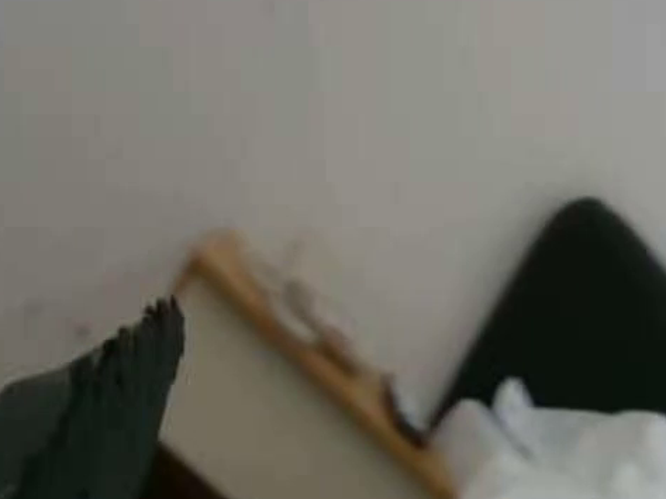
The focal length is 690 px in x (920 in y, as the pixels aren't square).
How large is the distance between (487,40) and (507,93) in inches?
2.73

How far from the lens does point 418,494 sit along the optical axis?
81.1 centimetres

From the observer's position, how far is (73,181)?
108.1 cm

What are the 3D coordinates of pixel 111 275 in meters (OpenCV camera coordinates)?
(-0.334, 0.033, 1.093)

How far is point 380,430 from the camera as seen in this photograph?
0.805 m

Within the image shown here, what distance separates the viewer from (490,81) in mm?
1080

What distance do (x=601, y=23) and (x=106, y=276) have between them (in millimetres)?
828

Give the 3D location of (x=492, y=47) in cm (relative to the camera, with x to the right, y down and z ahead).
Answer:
(25.2, -23.7, 107.6)

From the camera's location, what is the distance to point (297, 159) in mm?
1089

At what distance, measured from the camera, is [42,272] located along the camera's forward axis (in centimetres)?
108.9

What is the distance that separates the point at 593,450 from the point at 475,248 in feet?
1.053

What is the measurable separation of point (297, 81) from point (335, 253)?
20.6cm

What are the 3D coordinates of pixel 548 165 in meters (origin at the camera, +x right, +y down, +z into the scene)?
(0.351, -0.102, 1.092)

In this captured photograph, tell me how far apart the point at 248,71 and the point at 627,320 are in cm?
65.9

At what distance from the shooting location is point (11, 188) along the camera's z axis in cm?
107.9

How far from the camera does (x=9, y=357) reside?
109.6 centimetres

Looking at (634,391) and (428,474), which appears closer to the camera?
(428,474)

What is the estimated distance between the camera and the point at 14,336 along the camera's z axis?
109.4cm

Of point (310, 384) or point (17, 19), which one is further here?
point (17, 19)

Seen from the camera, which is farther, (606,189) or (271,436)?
(606,189)

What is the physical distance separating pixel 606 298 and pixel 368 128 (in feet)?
1.402
